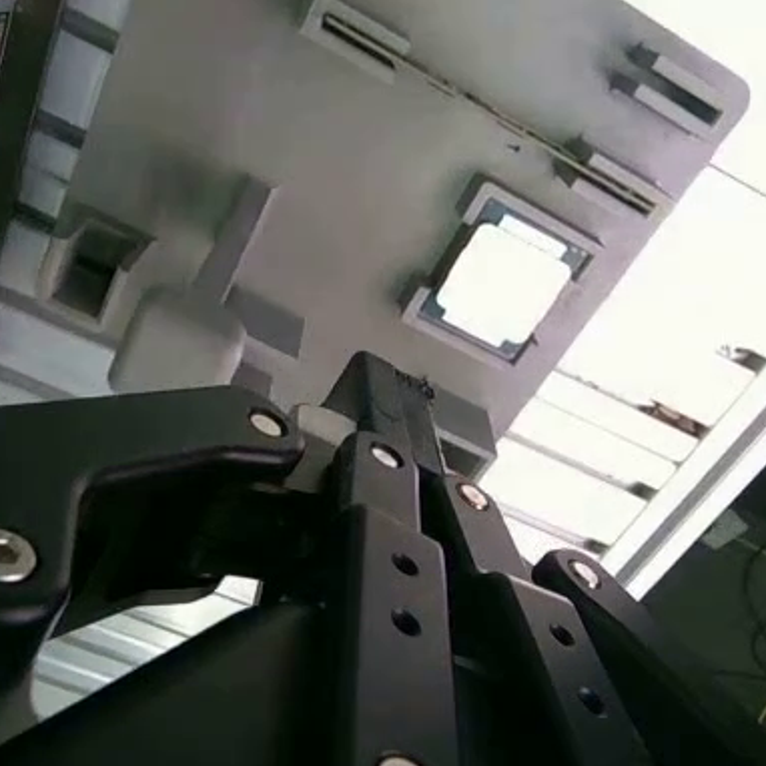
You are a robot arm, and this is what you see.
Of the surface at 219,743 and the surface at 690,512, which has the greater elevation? the surface at 219,743
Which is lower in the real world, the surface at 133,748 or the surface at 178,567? the surface at 178,567
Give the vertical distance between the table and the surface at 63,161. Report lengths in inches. about 0.0 inches
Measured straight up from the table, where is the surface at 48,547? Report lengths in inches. about 10.6 inches
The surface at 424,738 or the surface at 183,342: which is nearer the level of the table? the surface at 183,342
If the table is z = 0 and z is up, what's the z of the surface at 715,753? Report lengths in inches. about 10.4 inches
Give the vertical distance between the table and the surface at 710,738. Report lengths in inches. about 10.3 inches
